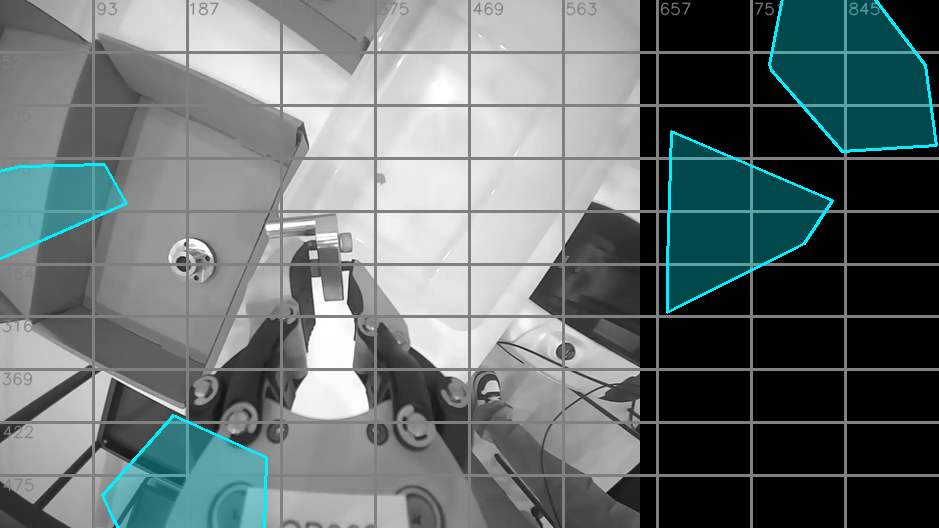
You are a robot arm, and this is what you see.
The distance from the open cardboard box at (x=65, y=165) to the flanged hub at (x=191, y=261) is sixteen centimetres.
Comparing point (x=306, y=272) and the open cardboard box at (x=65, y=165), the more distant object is the open cardboard box at (x=65, y=165).
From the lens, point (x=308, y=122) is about twenty-six centimetres away.
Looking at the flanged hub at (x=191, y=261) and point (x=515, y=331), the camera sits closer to the flanged hub at (x=191, y=261).
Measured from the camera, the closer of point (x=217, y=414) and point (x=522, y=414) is point (x=217, y=414).
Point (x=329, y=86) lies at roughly twenty-five centimetres from the camera.
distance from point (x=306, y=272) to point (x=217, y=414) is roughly seven centimetres
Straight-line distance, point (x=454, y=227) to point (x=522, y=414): one hundred thirty-two centimetres.
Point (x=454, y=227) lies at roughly twenty-eight centimetres from the camera.
